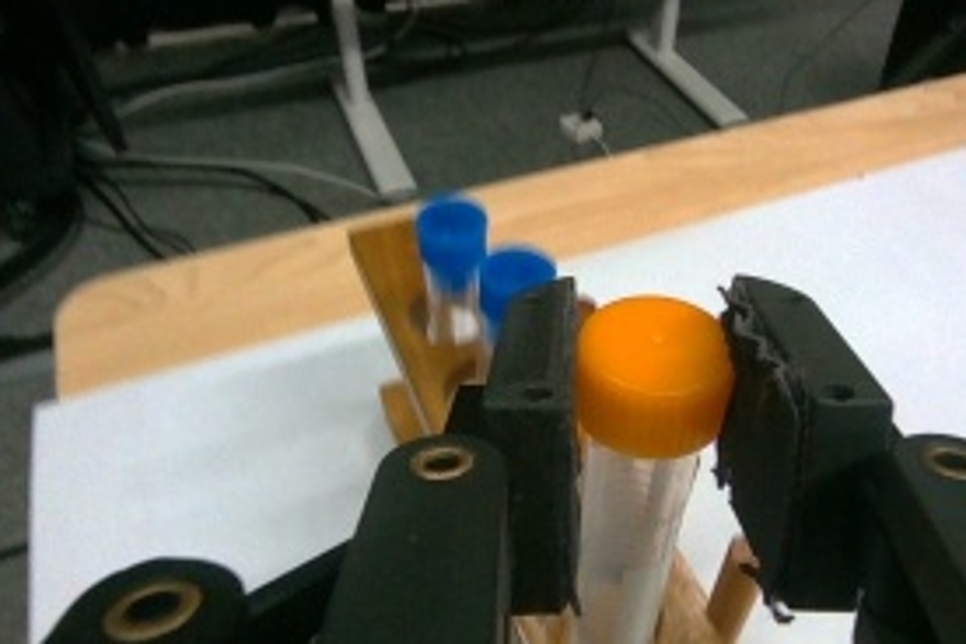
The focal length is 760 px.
(1) After mirroring the image left-to-right, which would appear higher, the orange cap at x=656, y=376 or the blue cap at x=449, y=222?
Solution: The blue cap.
(2) A speaker who always confuses left and right asks for 'the left one' of the orange cap at x=656, y=376 and the blue cap at x=449, y=222 in this picture. Which do they actually want, the blue cap at x=449, y=222 or the orange cap at x=656, y=376?
Solution: The orange cap.
(3) Hauling the blue cap at x=449, y=222 over to the orange cap at x=656, y=376, which side of the blue cap at x=449, y=222 is the leading side, right or left?
Solution: Right.
